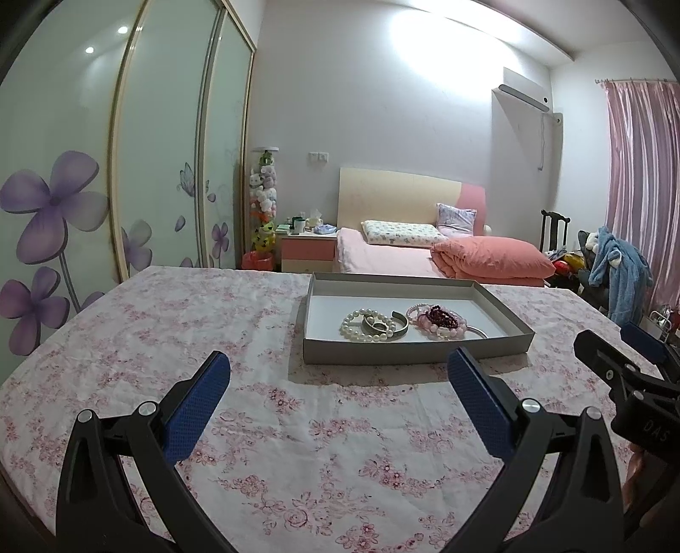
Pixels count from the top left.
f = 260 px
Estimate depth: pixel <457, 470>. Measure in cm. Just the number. 15.5
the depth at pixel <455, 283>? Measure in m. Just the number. 0.479
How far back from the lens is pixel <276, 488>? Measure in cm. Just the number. 14.1
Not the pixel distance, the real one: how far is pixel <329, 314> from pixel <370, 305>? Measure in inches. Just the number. 3.0
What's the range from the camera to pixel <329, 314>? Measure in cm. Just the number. 39.3
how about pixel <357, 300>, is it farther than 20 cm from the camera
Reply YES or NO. YES.
